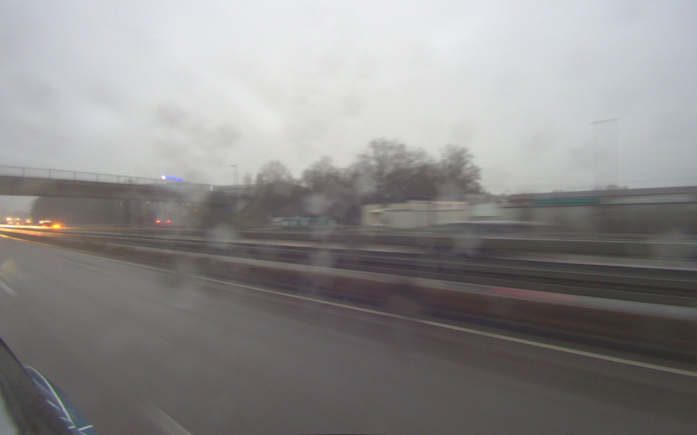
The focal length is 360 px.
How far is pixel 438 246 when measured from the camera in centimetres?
650

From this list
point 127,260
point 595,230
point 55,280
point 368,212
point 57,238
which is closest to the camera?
point 595,230

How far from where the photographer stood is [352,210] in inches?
1856

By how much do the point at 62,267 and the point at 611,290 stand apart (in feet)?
48.7

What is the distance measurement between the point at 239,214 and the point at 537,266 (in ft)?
200

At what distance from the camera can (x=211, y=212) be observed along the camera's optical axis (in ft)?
234

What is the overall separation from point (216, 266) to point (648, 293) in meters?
10.3

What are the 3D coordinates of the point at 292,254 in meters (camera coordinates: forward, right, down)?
(8.66, -1.20, 0.88)

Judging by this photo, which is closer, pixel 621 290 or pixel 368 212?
pixel 621 290

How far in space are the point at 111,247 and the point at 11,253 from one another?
4665 millimetres

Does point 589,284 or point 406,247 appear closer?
point 589,284

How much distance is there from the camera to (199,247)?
463 inches

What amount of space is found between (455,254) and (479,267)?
3.29 ft

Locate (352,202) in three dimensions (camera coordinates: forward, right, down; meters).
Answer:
(47.39, 1.21, -1.72)

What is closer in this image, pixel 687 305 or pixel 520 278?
pixel 687 305

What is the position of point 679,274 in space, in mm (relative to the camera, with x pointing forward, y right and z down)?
(4405, 4084, 687)

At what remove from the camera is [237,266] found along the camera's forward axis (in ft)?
36.1

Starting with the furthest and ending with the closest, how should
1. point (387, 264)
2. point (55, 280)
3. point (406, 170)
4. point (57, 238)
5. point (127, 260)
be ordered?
point (406, 170) > point (57, 238) > point (127, 260) > point (55, 280) > point (387, 264)

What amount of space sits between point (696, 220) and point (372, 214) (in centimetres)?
2848

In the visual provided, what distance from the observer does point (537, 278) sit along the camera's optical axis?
5.24 meters

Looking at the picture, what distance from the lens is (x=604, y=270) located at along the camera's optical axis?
502 centimetres

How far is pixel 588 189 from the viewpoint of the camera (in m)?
27.1

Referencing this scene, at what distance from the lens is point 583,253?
5.05m
